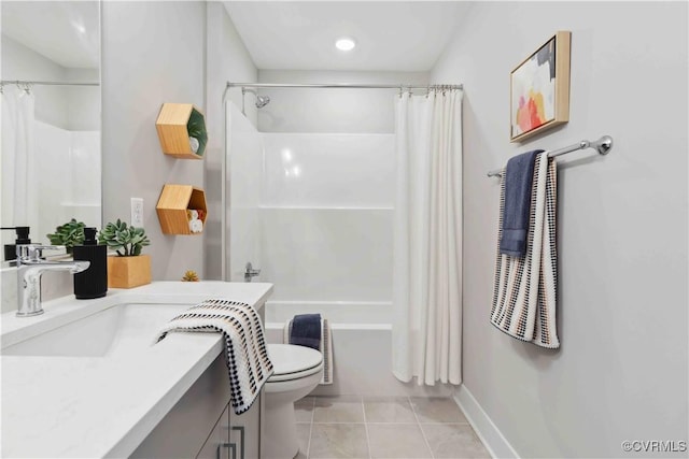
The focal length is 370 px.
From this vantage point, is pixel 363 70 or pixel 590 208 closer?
pixel 590 208

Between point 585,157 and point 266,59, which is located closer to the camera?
point 585,157

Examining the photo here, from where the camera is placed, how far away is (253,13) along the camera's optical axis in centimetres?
234

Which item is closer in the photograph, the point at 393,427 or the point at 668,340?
the point at 668,340

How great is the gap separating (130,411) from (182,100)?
1761 millimetres

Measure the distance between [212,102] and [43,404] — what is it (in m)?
2.03

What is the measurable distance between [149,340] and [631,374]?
1312 millimetres

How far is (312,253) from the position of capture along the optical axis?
3.34 meters

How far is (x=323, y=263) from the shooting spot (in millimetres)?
3346

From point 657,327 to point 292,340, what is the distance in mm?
1854

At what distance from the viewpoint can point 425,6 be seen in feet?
7.45

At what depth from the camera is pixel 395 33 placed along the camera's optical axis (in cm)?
259

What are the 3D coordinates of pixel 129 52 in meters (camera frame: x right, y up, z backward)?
(-0.82, 0.67, -1.42)

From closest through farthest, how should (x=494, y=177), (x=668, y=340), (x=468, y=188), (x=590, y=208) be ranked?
(x=668, y=340) → (x=590, y=208) → (x=494, y=177) → (x=468, y=188)

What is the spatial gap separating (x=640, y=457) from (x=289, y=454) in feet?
4.53

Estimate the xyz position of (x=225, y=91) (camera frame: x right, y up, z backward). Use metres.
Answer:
(-0.74, 0.86, -2.32)

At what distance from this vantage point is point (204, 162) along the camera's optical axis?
2.22m

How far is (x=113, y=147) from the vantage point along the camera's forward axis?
4.41 ft

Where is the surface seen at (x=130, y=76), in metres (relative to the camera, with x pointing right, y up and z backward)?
(-0.82, 0.58, -1.43)

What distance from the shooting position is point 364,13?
2.35 m

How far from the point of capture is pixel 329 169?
11.1ft

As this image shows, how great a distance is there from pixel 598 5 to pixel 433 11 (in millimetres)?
1388

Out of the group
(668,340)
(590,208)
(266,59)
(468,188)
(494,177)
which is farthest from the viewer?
(266,59)
